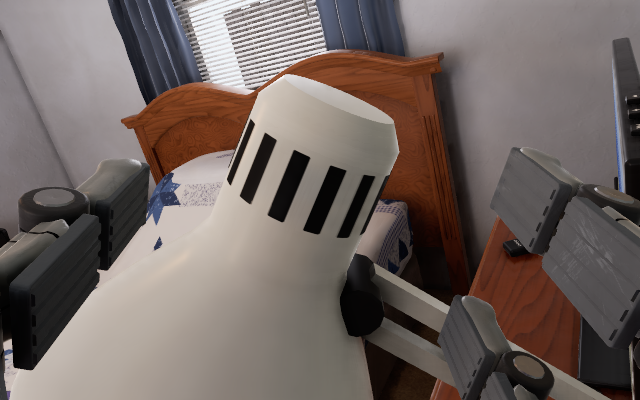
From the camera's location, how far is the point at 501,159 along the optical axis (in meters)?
1.91

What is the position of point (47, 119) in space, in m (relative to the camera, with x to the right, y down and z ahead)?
(-1.728, -0.510, 3.109)

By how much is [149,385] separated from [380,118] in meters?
0.13

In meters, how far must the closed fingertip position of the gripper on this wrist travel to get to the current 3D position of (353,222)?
0.05

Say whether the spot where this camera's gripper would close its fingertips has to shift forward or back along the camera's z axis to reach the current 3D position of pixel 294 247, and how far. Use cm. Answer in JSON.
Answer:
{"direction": "forward", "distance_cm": 4.0}

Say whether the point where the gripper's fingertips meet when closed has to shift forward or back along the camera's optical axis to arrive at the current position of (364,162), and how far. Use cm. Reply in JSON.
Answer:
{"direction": "forward", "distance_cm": 3.3}

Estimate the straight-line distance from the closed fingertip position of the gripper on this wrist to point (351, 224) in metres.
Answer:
0.05

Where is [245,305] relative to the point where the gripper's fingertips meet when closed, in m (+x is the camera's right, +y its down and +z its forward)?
(-0.027, 0.029, 0.042)

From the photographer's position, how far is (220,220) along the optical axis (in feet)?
0.65

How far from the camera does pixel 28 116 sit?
306.1 centimetres

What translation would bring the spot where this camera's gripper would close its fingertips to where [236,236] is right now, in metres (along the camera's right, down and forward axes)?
(-0.031, 0.003, 0.045)

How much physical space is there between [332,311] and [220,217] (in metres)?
0.06

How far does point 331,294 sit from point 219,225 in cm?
5.4

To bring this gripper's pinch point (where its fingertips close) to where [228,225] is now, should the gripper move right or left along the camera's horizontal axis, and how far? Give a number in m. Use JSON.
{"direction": "left", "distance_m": 0.035}

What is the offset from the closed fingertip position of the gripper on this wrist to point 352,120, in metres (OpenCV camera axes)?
(0.013, -0.040, 0.030)

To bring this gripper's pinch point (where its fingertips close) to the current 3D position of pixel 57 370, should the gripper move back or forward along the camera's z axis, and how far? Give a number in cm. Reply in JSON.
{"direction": "forward", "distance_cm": 5.2}

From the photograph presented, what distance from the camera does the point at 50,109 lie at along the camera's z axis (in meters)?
3.05

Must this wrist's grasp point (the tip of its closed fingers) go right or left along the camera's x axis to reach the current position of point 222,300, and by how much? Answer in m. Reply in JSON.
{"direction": "left", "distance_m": 0.036}

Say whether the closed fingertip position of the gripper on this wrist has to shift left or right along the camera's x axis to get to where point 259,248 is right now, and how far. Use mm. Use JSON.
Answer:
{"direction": "left", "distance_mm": 22}

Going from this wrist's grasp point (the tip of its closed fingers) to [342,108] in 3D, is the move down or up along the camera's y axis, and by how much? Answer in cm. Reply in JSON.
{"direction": "up", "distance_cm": 4.5}
